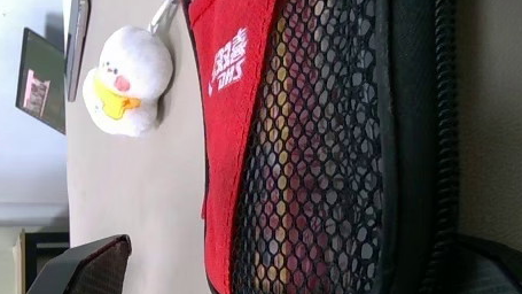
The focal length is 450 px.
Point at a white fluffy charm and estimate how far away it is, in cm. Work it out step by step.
Position in the image: (122, 90)
Endpoints: (102, 50), (171, 75)
Apparent size = √((171 − 102)² + (75 − 50)²) = 73 px
Physical size ≈ 4.4 cm
Depth = focal length × physical size ÷ apparent size = 450 × 4.4 ÷ 73 = 27.1 cm
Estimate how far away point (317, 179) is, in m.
0.108
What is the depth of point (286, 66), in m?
0.123
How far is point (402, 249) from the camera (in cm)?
8.5
